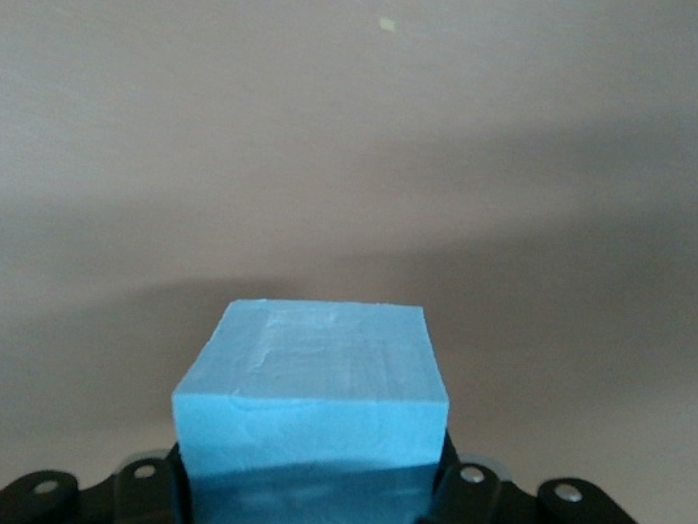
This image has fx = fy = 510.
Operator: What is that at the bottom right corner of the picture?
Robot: It's a black part of the gripper with round metal screws in it.
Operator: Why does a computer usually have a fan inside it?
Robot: A fan moves air through the computer to keep its parts from overheating.
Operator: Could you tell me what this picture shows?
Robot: A light blue block sits between black gripper parts with metal screws, in front of a plain greyish-beige surface with soft shadows across it.
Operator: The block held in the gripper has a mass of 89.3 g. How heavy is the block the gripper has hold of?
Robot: 89.3 g
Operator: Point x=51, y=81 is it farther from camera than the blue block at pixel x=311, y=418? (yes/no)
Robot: yes
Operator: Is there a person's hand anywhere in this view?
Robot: No, there is no hand in view.
